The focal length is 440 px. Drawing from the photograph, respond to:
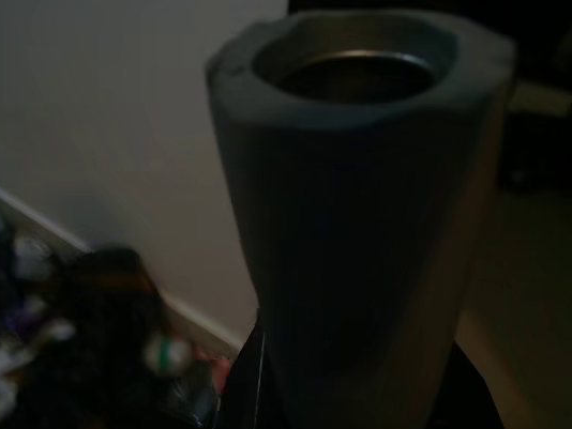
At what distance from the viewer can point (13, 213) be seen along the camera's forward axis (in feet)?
2.290

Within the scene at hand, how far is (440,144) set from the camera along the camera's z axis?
4.7 centimetres

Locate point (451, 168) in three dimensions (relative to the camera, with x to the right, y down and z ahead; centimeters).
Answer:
(1.9, -0.5, 4.8)

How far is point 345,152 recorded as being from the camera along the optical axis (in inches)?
1.81

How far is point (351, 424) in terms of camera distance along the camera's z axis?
0.062 m

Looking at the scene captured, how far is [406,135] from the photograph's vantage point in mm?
45

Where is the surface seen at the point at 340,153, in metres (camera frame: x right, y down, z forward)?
(0.006, -0.006, 0.046)

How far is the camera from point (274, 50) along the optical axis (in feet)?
0.200

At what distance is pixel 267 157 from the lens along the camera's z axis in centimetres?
5.0

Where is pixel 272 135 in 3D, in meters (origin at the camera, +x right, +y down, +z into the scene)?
(-0.001, -0.009, 0.048)

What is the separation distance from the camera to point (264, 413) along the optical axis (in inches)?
2.49

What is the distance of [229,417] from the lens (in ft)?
0.207
